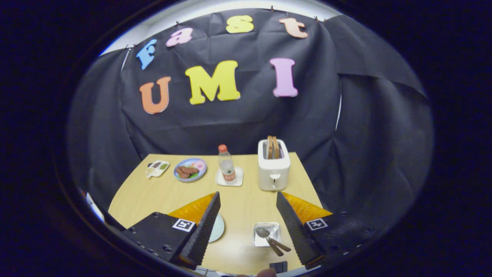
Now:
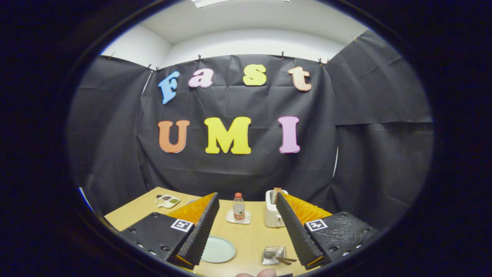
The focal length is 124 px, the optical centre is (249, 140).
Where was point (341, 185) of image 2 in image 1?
[345, 140]
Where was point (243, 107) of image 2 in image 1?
[227, 52]
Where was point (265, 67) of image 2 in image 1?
[251, 17]
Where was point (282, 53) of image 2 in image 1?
[271, 7]
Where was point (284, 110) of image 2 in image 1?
[276, 54]
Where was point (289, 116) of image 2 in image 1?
[283, 58]
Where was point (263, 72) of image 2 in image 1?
[250, 21]
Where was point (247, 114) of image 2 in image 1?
[233, 58]
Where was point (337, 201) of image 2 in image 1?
[340, 158]
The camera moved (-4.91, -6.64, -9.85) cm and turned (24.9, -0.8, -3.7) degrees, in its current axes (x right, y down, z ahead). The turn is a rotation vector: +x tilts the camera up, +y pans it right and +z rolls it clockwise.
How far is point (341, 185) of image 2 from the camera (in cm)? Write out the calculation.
Match in image 1: (345, 140)
Lens distortion: too large to triangulate
Depth by eye ≈ 67.4 cm
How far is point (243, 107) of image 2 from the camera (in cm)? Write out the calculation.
Match in image 1: (227, 52)
Lens distortion: too large to triangulate
Depth by eye ≈ 90.5 cm
